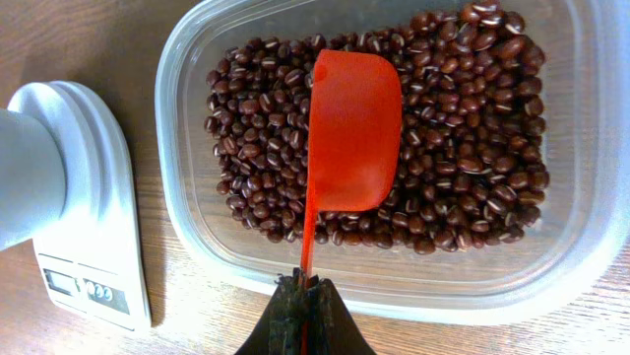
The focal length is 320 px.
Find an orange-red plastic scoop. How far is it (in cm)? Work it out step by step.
Position in the image: (355, 121)
Edges: (308, 162), (395, 167)
Apparent size = sqrt((395 - 308)^2 + (167 - 162)^2) = 87 px
Actual size: about 2.8 cm
Depth = focal length * actual size / apparent size = 320 * 2.8 / 87 = 10.3 cm
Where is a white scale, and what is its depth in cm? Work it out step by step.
Position in the image: (89, 246)
Edges: (59, 82), (104, 320)
Apparent size = sqrt((104 - 59)^2 + (320 - 82)^2) = 242 px
Actual size: about 21.5 cm
Depth = focal length * actual size / apparent size = 320 * 21.5 / 242 = 28.4 cm
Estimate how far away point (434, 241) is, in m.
0.122
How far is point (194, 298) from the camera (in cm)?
25.7
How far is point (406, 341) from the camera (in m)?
0.179
